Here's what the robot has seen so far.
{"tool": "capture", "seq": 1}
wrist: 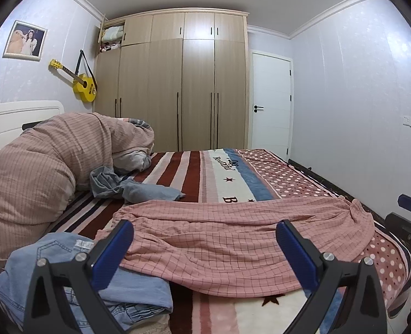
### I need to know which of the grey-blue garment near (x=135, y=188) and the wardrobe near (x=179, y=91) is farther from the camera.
wardrobe

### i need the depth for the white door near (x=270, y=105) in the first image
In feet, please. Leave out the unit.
8.6

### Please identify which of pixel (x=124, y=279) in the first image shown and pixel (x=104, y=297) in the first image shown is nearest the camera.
pixel (x=104, y=297) in the first image shown

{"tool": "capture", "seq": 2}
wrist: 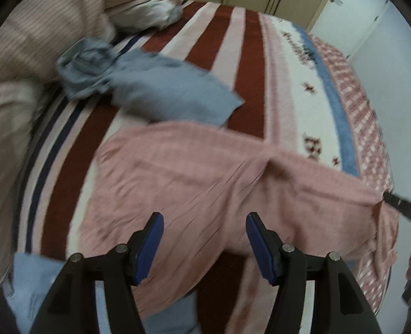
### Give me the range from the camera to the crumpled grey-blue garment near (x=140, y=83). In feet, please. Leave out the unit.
0.7

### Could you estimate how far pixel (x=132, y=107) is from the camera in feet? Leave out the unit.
0.8

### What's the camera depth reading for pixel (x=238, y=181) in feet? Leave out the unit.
0.6

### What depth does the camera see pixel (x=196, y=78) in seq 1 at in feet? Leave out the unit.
6.3

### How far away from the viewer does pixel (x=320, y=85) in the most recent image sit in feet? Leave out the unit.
1.3

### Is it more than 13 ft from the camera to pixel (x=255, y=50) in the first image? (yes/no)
No

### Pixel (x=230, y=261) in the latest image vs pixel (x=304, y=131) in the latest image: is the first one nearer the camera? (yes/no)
Yes

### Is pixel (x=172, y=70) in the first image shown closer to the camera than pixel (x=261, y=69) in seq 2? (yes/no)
No

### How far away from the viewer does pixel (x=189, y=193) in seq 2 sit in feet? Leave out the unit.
0.8

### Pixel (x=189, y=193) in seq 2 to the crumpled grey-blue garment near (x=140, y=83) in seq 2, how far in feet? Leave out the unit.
0.6

